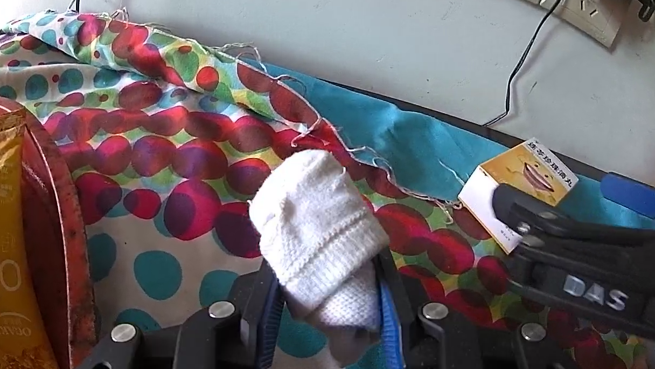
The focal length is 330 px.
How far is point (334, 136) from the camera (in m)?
0.193
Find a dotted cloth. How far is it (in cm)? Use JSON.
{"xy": [161, 164], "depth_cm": 16.9}
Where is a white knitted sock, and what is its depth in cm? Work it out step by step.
Pixel: (320, 226)
Endpoints: (279, 284), (380, 223)
Span in pixels = √((380 − 279)² + (284 − 223)²) = 118 px
Actual span ≈ 3.5 cm
Depth = focal length × actual span ÷ span in pixels = 330 × 3.5 ÷ 118 = 9.8 cm
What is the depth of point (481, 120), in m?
0.276
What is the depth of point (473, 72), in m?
0.249
